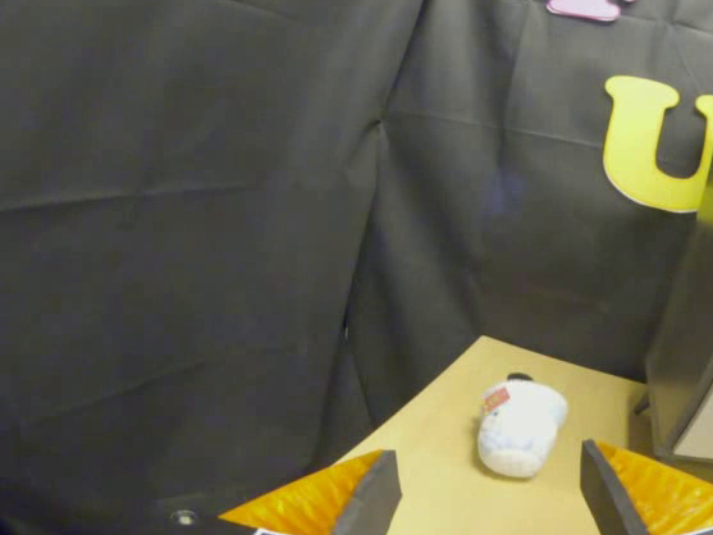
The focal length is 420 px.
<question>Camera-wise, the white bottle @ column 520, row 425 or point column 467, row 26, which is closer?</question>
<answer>the white bottle @ column 520, row 425</answer>
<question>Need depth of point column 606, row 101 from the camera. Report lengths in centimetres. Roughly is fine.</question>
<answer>70 cm</answer>
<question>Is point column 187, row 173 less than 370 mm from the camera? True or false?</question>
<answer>false</answer>
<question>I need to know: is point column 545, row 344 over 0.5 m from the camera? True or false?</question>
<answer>true</answer>
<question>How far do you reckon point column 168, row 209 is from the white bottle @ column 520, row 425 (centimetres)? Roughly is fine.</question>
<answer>71 cm</answer>
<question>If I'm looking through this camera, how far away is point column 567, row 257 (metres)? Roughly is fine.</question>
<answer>0.81 m</answer>
